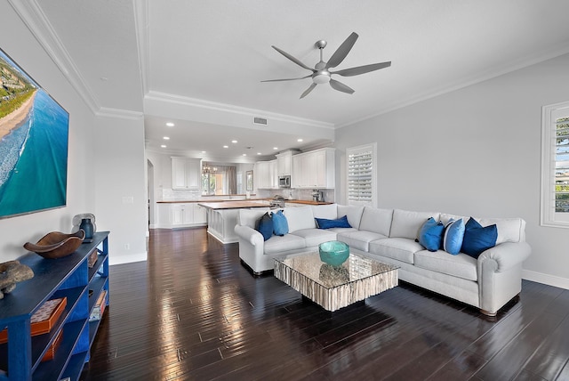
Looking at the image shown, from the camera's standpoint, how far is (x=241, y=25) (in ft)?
8.00

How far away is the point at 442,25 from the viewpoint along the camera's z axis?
2502mm

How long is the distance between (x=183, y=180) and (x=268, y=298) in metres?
6.78

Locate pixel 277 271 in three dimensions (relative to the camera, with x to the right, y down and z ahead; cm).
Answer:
(-8, 95, 279)

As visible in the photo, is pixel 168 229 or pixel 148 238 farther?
pixel 168 229

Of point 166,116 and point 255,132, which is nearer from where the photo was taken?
point 166,116

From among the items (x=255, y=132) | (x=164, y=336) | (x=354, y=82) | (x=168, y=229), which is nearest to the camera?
(x=164, y=336)

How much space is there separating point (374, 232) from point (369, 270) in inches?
64.1

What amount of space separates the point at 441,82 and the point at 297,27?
2.83 metres

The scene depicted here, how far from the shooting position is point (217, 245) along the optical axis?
17.5 feet

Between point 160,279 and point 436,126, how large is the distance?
5.15 metres

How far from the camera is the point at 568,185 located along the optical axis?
114 inches

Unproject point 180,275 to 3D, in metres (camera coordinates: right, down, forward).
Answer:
(-1.53, 1.26, 3.50)

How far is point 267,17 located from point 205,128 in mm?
3165

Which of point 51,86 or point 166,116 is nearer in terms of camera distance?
point 51,86

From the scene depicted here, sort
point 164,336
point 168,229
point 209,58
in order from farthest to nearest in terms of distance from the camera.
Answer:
1. point 168,229
2. point 209,58
3. point 164,336

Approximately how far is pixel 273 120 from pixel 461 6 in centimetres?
370

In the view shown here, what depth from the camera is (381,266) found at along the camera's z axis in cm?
270

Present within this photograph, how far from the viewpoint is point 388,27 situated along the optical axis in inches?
98.7

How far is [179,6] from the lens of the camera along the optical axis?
7.08 feet

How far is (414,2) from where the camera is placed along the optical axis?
218 centimetres

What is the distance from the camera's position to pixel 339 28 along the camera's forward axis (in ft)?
8.16

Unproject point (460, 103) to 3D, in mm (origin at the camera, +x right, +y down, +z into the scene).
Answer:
(2887, -1425, 3883)
